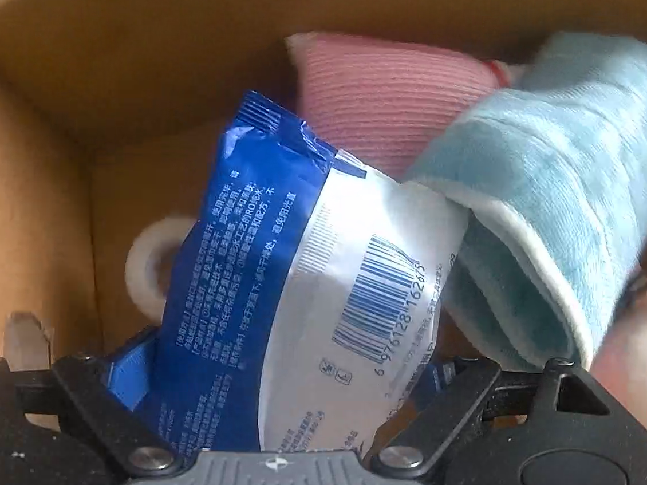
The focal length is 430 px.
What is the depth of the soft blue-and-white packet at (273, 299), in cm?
11.9
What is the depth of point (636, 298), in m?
0.13
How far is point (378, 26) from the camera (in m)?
0.16
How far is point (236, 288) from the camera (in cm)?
11.5
